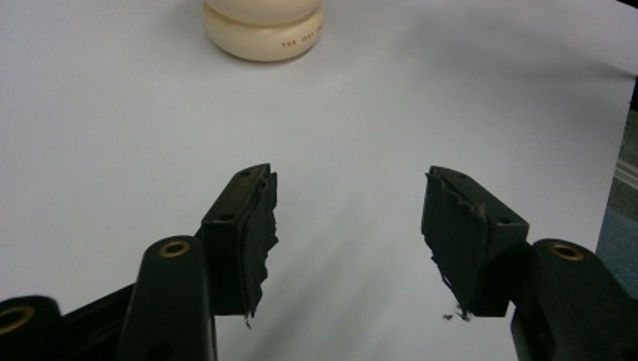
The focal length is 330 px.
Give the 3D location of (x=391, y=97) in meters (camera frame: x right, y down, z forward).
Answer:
(0.060, -0.069, 0.269)

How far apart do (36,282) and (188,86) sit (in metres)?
0.158

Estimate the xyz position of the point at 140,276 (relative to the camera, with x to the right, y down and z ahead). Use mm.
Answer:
(-35, 19, 63)

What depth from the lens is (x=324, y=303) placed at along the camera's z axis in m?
0.175

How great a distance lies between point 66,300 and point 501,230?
0.197 meters

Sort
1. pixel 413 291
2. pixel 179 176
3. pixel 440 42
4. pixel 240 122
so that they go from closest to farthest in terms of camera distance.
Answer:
1. pixel 413 291
2. pixel 179 176
3. pixel 240 122
4. pixel 440 42

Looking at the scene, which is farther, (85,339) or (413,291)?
(413,291)

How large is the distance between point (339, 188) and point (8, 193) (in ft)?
0.651

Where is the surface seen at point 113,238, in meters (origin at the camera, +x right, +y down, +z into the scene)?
(-0.116, 0.032, 0.183)

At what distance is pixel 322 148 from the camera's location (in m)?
0.232

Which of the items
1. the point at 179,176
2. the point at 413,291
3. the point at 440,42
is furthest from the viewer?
the point at 440,42

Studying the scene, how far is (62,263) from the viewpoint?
173 millimetres

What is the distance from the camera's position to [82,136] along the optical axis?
219 millimetres

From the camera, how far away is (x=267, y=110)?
0.247 metres

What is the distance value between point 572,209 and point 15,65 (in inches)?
16.64

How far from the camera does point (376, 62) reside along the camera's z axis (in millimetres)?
291

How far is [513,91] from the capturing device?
0.949 ft

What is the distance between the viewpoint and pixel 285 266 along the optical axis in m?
0.183

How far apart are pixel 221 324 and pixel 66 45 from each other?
0.263 meters

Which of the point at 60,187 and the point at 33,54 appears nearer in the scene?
the point at 60,187

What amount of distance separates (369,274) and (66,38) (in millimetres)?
307

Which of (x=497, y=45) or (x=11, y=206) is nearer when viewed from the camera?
(x=11, y=206)

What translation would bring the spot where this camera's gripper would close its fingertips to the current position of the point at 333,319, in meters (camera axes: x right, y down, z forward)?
(-0.002, 0.065, 0.057)

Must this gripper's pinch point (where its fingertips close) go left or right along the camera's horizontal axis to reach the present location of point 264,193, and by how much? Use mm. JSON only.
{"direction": "left", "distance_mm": 25}

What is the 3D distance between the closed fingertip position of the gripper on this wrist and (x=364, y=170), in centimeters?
11.4

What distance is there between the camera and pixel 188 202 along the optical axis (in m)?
0.200

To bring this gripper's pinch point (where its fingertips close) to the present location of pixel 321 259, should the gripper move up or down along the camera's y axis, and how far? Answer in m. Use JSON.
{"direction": "down", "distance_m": 0.038}
